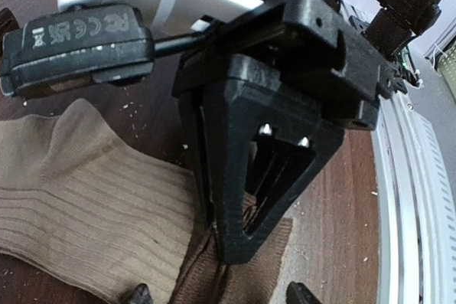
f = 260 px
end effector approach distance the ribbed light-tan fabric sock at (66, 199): 34 millimetres
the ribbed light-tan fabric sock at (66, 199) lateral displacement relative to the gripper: 80 millimetres to the left
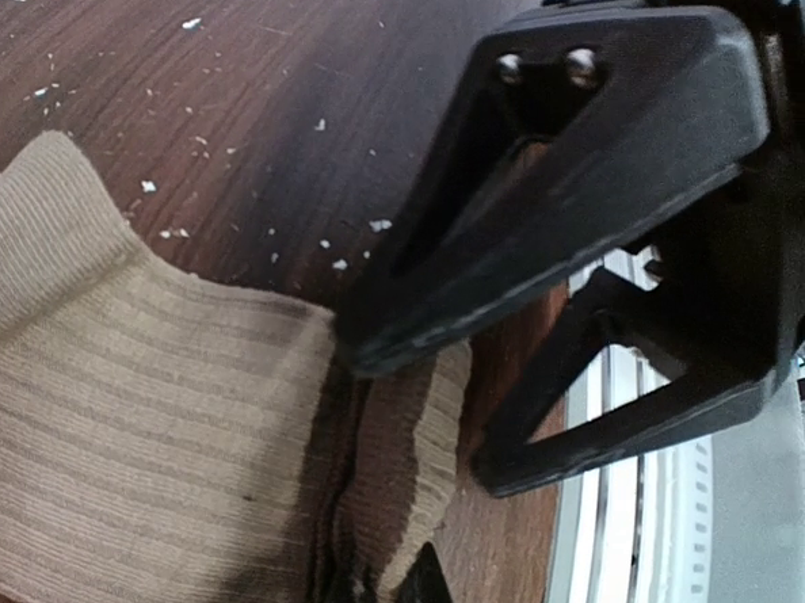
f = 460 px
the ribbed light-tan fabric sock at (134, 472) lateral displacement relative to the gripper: 51 millimetres to the left
